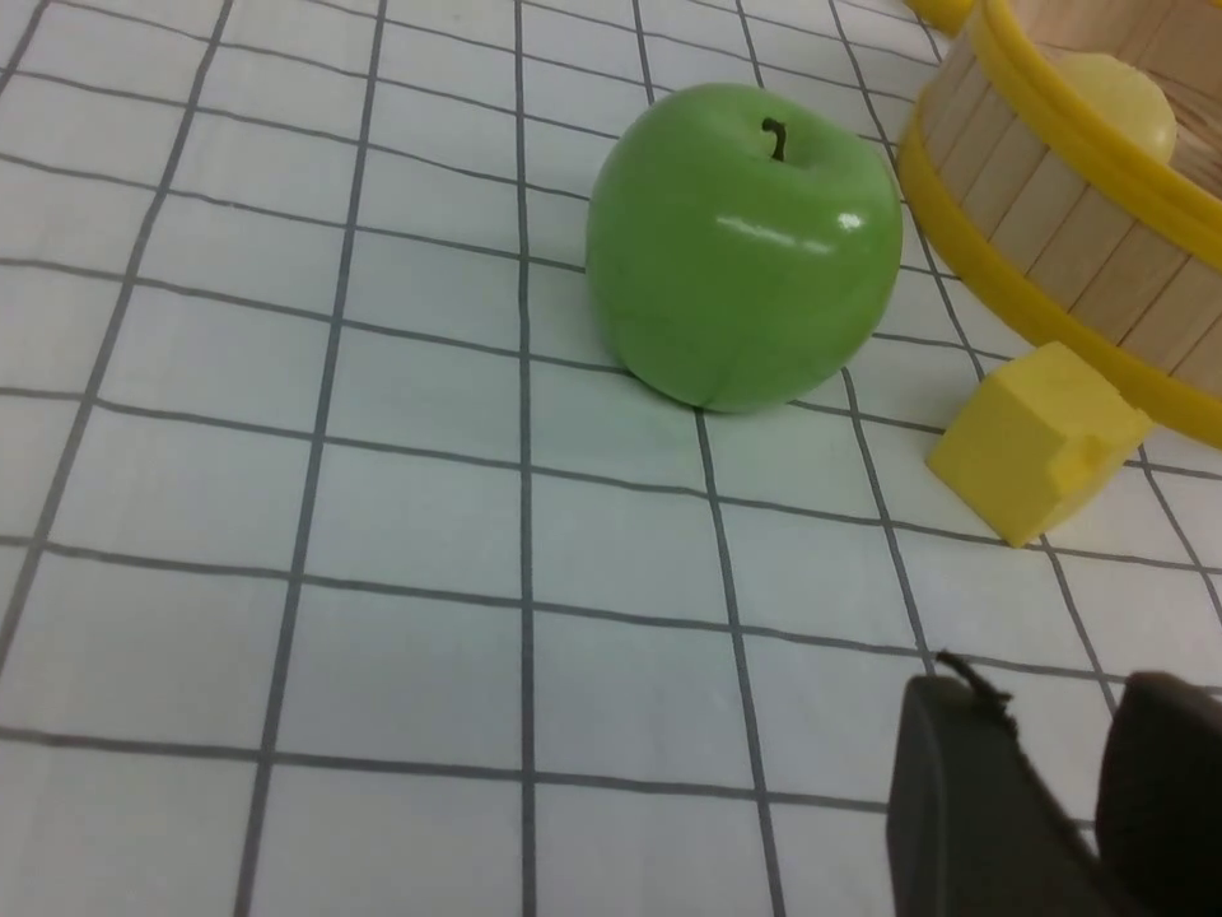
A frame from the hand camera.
Q: Counting pixel columns from the left edge, does the basket at 1111,246 come before the middle column?
A: no
Q: Which side of the green apple, right or left in the camera view, faces away from the yellow cube at 1044,434?
A: left
Q: To correct an aim that landed on the green apple when the yellow cube at 1044,434 was the target, which way in the image should it move, right or left?
A: right
Q: Measuring sideways from the basket at 1111,246, which edge of the frame, left or right, could a ruler reach only in the longest distance?
A: left
Q: Which side of the photo, top or bottom, should a crop start from so that the green apple disappears before the yellow cube at 1044,434?
A: top
Q: Rotating the picture 90 degrees counterclockwise, which would sit farther left, the green apple or the yellow cube at 1044,434?
A: the green apple
